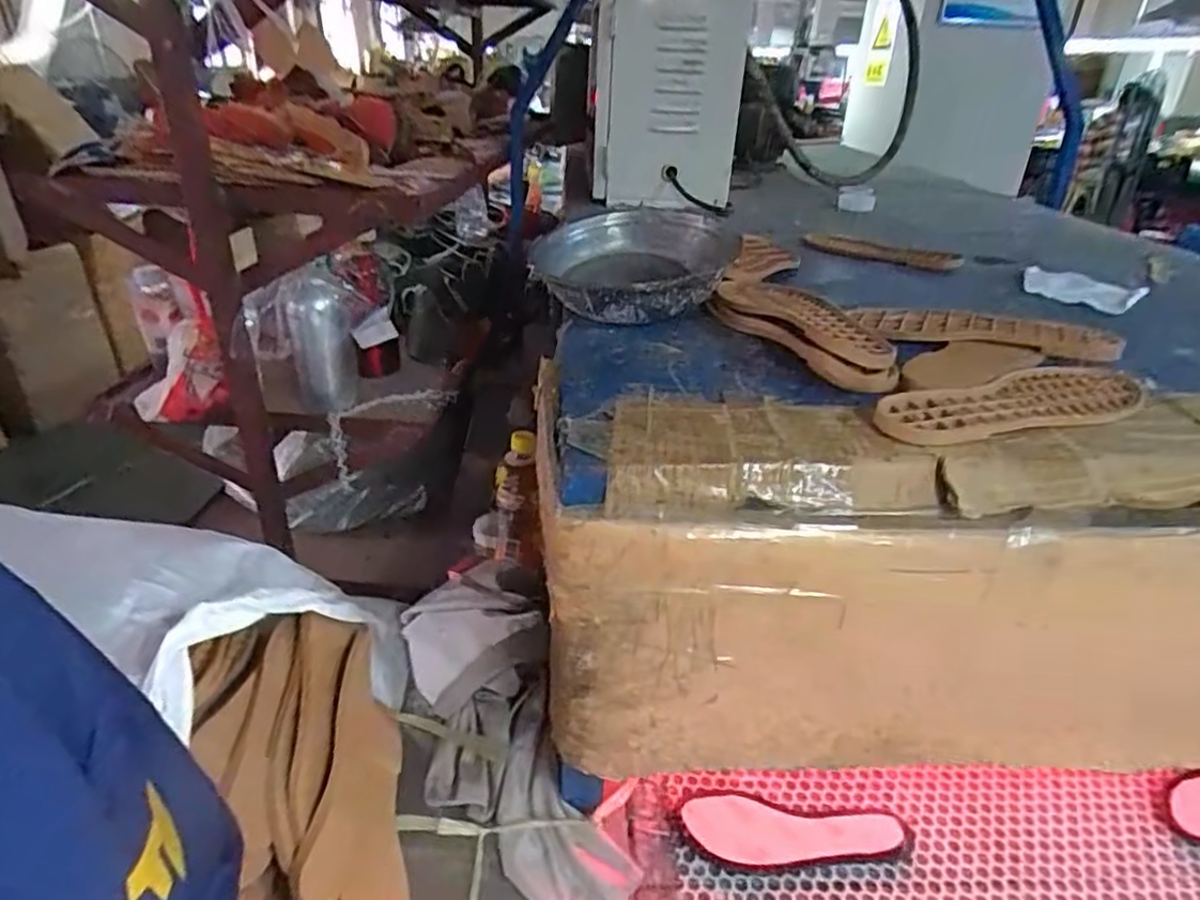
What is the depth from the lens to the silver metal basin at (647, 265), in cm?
76.4
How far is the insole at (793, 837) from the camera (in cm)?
68.6
